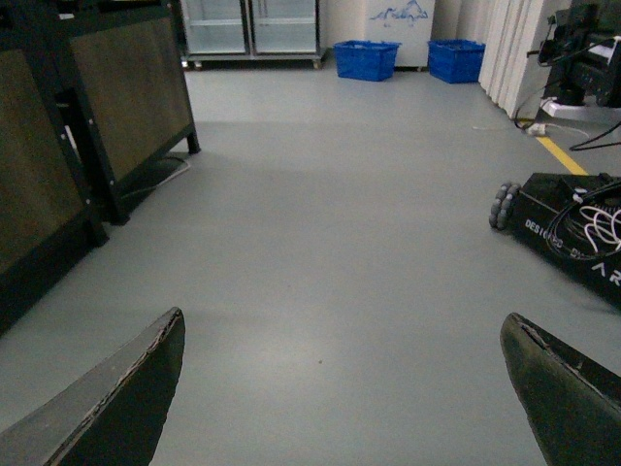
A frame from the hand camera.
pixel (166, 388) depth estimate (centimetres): 8.7
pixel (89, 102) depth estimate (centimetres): 116.7
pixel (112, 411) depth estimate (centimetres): 6.8
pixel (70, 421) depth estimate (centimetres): 6.2
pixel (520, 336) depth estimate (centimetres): 9.0
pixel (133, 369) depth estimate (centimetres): 7.4
